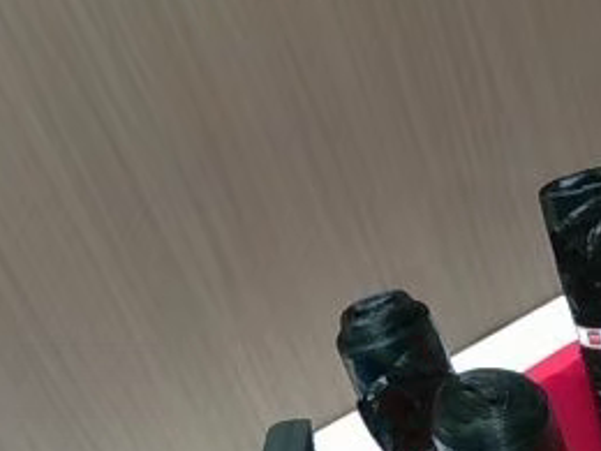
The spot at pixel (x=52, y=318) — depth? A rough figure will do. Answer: 0.55 meters.
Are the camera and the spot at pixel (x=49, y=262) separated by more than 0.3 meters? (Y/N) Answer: Y.
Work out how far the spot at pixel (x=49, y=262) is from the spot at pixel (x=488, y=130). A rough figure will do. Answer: 0.28 meters.
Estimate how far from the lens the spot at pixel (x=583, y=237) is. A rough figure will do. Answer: 0.40 meters.
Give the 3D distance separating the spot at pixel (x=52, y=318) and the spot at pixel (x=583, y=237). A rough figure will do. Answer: 0.31 meters.
